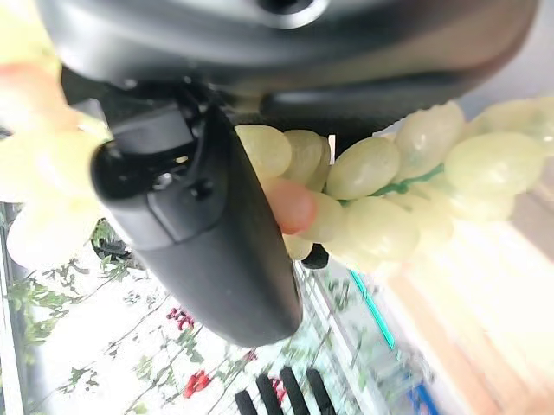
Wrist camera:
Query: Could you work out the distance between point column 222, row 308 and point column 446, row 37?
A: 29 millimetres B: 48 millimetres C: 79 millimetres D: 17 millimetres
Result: C
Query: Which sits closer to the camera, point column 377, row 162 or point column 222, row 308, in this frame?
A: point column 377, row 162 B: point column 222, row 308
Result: B
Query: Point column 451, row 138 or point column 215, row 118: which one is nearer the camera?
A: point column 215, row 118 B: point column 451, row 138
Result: A
